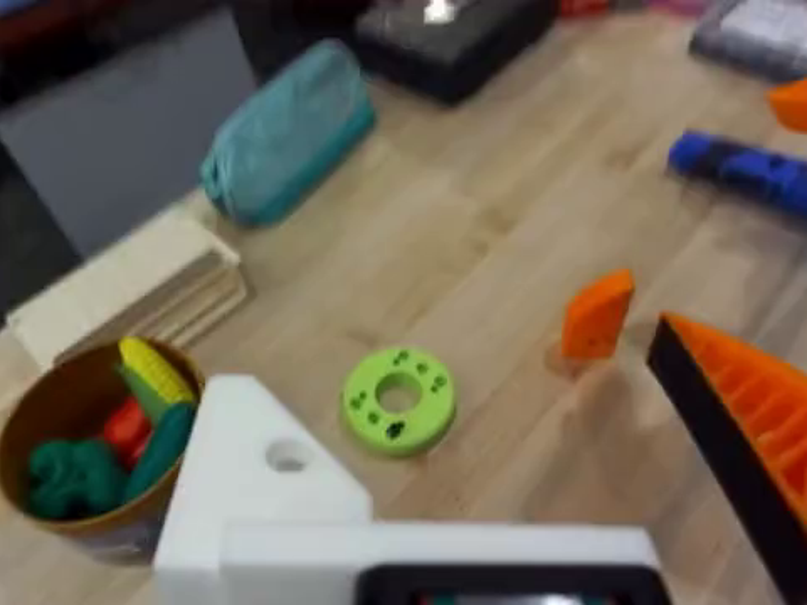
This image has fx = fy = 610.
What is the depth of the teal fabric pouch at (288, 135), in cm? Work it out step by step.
Actual size ≈ 11.3 cm
Edges: (251, 98), (327, 174)
Size in the image = √((327 - 251)² + (174 - 98)²) = 107 px
Depth = focal length × actual size / size in the image = 610 × 11.3 / 107 = 64.4 cm
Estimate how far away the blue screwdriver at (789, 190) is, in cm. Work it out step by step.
Actual size ≈ 4.8 cm
Edges: (784, 209), (799, 158)
Size in the image = √((799 - 784)² + (209 - 158)²) = 53 px
Depth = focal length × actual size / size in the image = 610 × 4.8 / 53 = 55.2 cm
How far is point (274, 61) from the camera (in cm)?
216.9
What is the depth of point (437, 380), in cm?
49.1
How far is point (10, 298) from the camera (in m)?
1.869
